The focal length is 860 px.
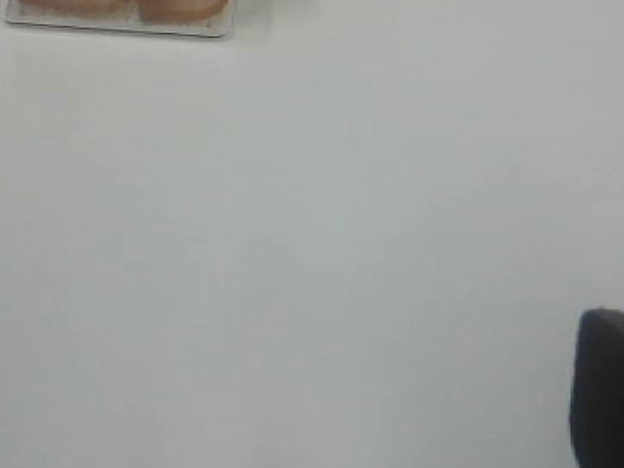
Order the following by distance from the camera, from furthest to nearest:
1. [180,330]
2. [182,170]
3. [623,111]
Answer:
[623,111]
[182,170]
[180,330]

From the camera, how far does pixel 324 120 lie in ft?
1.379

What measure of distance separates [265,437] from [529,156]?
18.9cm

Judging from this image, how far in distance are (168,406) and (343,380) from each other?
7.0 centimetres

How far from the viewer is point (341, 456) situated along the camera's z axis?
0.336m

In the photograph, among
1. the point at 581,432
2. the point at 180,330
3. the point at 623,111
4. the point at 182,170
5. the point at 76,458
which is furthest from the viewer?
the point at 623,111

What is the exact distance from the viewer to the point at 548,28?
18.60 inches

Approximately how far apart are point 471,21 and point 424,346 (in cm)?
19.5

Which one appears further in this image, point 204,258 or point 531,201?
point 531,201

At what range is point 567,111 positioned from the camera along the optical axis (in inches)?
17.40

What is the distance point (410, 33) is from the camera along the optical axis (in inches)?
18.04

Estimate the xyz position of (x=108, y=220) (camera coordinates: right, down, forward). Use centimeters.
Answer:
(-9.0, -0.6, 37.5)

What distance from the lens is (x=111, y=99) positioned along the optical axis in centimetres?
41.1

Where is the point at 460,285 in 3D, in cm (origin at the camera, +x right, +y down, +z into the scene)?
(6.3, 2.2, 38.2)

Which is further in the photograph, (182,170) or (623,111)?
(623,111)

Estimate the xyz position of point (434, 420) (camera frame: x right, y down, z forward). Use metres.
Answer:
(0.047, 0.071, 0.349)

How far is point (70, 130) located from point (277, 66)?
0.361 ft

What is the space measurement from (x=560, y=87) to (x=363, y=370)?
193 mm

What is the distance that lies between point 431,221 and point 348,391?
91 millimetres

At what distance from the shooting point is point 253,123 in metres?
0.414

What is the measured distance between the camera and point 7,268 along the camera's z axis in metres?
0.357

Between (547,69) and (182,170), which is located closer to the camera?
(182,170)

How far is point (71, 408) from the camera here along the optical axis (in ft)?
1.086
